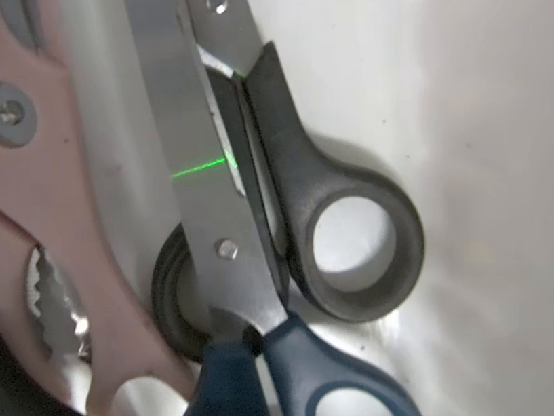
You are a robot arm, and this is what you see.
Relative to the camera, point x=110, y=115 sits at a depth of 3.7 inches.
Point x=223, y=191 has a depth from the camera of 3.7 inches.
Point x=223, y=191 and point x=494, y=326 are 2.7 inches apart.
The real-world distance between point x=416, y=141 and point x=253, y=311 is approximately 2.1 inches.
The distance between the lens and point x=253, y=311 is 3.9 inches.
